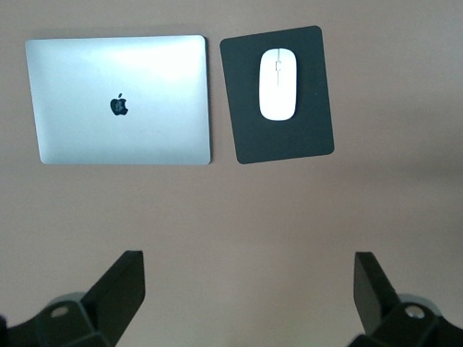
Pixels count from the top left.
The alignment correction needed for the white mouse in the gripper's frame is 1 inch to the right and 4 inches up.
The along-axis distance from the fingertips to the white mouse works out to 16 inches.
